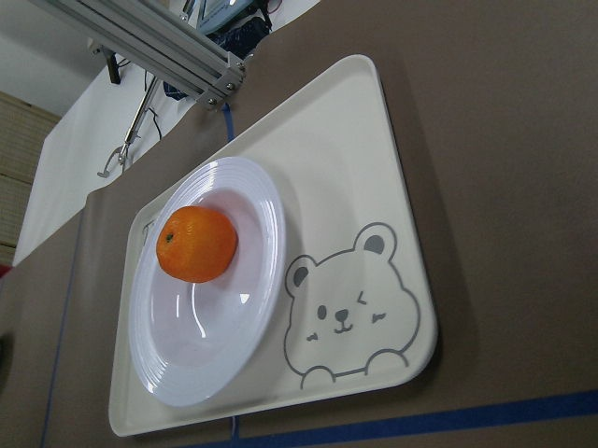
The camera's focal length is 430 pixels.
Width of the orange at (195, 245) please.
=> 6.9 cm.
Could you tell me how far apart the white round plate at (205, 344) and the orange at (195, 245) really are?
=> 9.7 cm.
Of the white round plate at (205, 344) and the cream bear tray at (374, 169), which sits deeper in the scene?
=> The white round plate.
